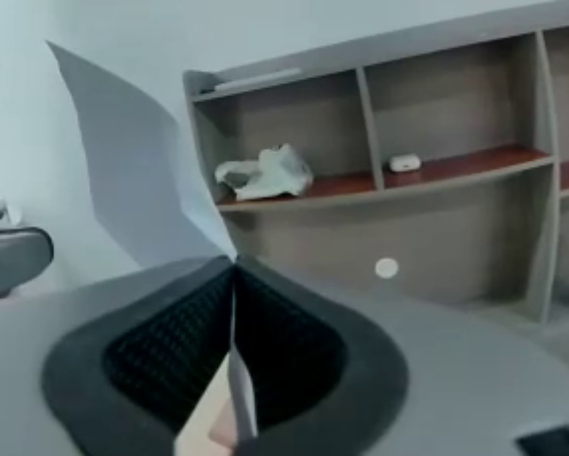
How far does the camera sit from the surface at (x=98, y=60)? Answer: I'd say 64.0 centimetres.
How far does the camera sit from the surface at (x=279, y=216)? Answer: I'd say 70.0 centimetres.
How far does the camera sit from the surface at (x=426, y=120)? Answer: I'd say 55.3 centimetres.
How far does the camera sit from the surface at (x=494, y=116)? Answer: I'd say 52.5 centimetres.
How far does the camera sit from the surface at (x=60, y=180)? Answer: I'd say 83.8 centimetres.
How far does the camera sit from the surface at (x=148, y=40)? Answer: I'd say 59.2 centimetres.
